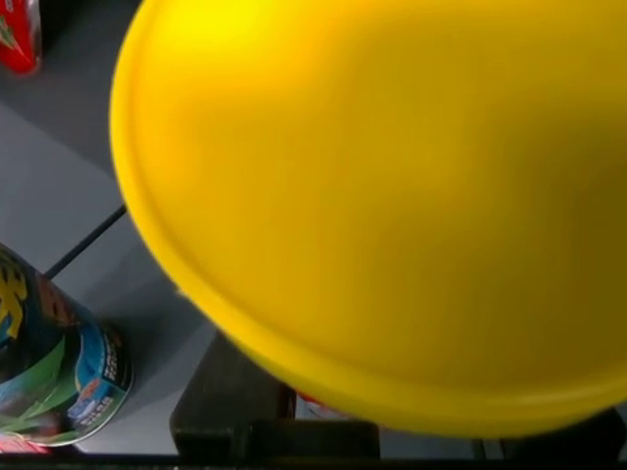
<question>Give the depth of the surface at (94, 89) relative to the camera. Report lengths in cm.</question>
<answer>36.8 cm</answer>
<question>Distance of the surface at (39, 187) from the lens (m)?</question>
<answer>0.318 m</answer>
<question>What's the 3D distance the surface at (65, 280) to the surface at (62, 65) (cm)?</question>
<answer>20.9 cm</answer>
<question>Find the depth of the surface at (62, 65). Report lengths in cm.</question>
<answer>37.8 cm</answer>
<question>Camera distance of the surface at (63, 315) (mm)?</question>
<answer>178 mm</answer>
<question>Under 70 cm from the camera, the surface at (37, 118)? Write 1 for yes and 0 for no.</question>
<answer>1</answer>
